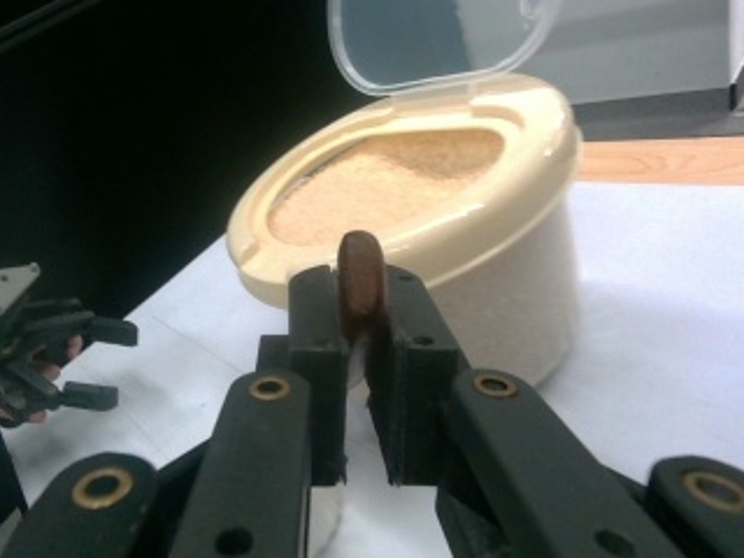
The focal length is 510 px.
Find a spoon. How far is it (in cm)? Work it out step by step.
Location: (359, 277)
Opposite edges: (361, 231), (361, 333)
Span in the image = 333 - 231 = 102 px
Actual span ~ 1.9 cm
Distance from the camera = focal length * actual span / span in the image = 510 * 1.9 / 102 = 9.5 cm
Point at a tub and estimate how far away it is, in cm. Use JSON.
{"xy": [463, 231], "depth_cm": 21.2}
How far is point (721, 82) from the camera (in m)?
1.57
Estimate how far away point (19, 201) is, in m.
1.11
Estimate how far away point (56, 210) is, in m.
1.16
